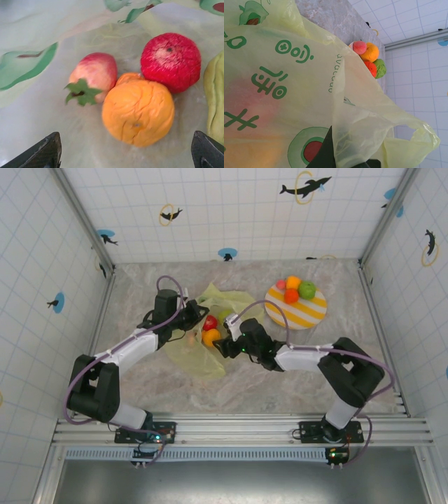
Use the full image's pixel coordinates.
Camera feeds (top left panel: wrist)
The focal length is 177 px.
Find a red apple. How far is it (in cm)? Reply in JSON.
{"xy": [170, 62], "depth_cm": 16.7}
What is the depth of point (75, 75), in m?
0.189
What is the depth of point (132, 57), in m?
0.254
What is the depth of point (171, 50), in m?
0.171
